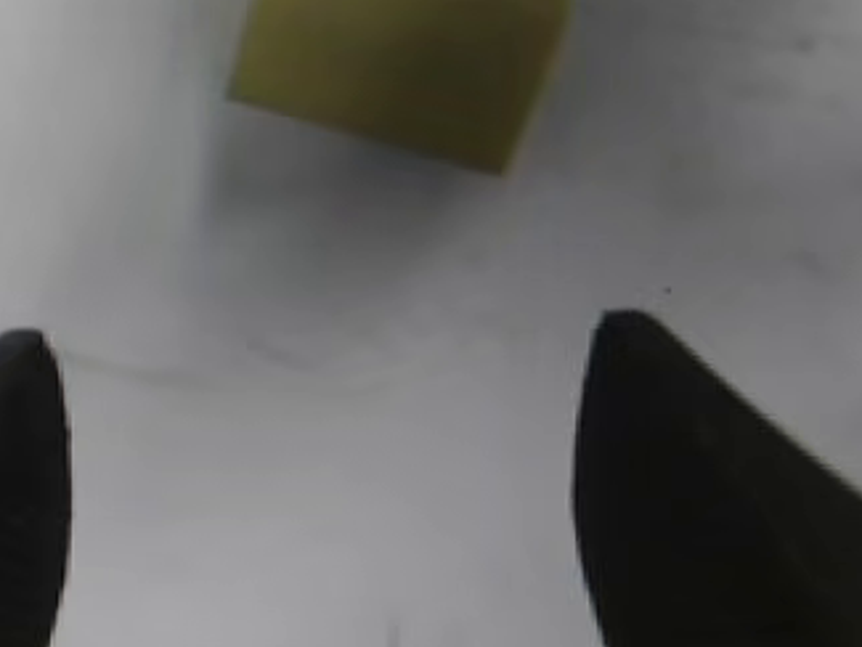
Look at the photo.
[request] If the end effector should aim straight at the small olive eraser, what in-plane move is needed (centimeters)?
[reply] Right 0.9 cm / up 3.0 cm.
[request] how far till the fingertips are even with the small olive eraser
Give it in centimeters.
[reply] Around 2.3 cm.
